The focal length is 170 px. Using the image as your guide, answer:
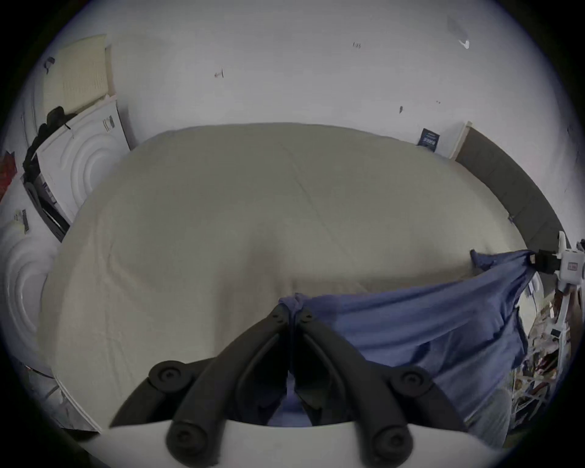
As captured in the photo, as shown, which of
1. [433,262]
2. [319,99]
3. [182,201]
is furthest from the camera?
[319,99]

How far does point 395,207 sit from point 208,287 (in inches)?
15.98

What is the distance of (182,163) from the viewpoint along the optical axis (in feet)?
1.427

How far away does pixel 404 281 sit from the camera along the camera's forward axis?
0.786ft

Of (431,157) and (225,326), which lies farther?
(431,157)

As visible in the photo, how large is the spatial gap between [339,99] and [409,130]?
0.499 metres

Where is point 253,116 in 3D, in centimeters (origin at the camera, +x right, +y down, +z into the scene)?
(-20.3, -61.5, 74.7)

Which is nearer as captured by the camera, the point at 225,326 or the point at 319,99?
the point at 225,326

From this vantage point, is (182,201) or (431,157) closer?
(182,201)

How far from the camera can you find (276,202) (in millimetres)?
333

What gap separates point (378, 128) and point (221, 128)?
33.72 inches

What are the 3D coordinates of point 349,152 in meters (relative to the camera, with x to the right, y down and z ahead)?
(0.196, -0.285, 0.533)

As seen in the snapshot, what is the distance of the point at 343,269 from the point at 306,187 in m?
0.204

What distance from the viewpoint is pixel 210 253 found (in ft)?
0.823

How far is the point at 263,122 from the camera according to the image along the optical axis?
777mm

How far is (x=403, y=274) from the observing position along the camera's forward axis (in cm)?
24.9

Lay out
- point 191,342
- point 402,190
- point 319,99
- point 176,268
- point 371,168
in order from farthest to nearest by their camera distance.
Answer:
1. point 319,99
2. point 371,168
3. point 402,190
4. point 176,268
5. point 191,342

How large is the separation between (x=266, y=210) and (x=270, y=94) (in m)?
0.734

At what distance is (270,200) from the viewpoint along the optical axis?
33.6cm

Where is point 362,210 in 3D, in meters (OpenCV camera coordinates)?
(0.143, -0.050, 0.338)

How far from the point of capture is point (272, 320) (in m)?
0.088

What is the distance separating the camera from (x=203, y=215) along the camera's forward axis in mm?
301

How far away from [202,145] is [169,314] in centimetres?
58.1
